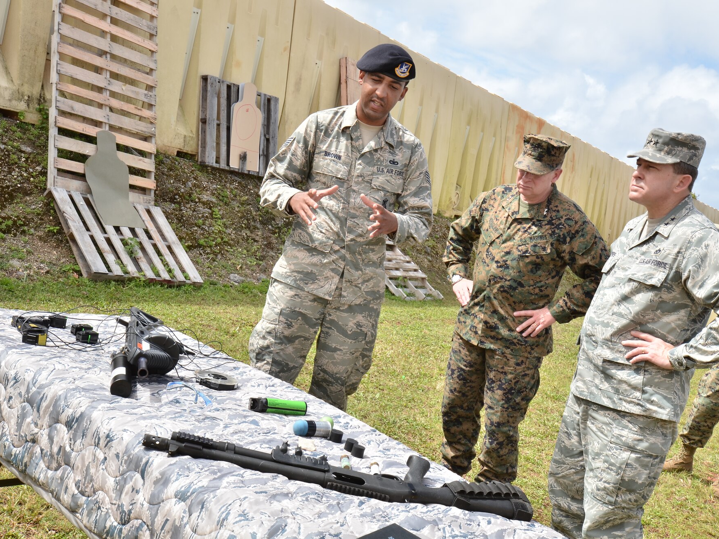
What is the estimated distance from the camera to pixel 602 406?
2.50 metres

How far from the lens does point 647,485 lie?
2.39 m

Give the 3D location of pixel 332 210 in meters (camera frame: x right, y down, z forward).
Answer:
(-0.14, -0.30, 2.99)

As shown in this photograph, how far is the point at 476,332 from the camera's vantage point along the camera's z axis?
3154 mm

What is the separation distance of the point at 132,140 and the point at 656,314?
6.94 meters

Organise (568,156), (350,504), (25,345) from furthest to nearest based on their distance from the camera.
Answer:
1. (568,156)
2. (25,345)
3. (350,504)

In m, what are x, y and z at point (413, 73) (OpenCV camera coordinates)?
(0.27, -0.99, 2.96)

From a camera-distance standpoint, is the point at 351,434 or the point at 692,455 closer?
the point at 351,434

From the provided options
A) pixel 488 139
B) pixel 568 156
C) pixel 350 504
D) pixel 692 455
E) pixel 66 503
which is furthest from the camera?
pixel 568 156

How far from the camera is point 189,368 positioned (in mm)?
2274

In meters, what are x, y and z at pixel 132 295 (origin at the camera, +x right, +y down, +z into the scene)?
(-2.31, 0.26, 6.00)

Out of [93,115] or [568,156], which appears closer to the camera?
[93,115]

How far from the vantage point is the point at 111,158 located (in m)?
7.32

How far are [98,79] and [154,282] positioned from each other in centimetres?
278

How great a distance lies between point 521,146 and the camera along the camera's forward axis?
1636 centimetres

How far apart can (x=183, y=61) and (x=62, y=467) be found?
26.4ft

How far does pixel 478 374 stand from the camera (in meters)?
3.22

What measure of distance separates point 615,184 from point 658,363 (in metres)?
22.8

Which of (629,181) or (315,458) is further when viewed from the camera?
(629,181)

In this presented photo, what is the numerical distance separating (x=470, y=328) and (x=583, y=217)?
824mm

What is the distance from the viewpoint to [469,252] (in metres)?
3.62

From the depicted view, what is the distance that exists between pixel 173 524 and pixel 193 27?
877cm

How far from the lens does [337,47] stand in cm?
1089
